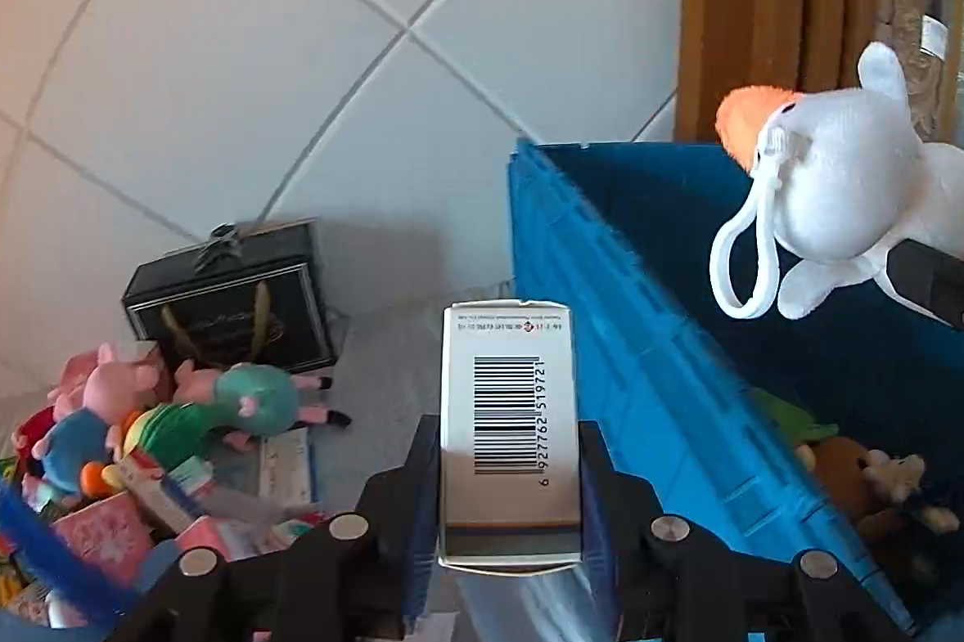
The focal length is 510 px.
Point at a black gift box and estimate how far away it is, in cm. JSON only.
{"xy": [232, 308], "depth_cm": 57.5}
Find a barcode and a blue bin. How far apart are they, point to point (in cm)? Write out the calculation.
Barcode: at (511, 431), depth ~ 10.4 cm
Blue bin: at (588, 276), depth ~ 32.6 cm
Gap in the image plane ~ 7.1 cm
Depth gap = 32.6 - 10.4 = 22.2 cm
Straight-line distance = sqrt(gap in the image plane**2 + depth gap**2) = sqrt(7.1**2 + 22.2**2) = 23.3 cm
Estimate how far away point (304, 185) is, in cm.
66.0
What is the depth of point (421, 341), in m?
0.724
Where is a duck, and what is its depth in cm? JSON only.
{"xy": [858, 186], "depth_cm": 8.9}
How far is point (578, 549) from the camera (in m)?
0.096
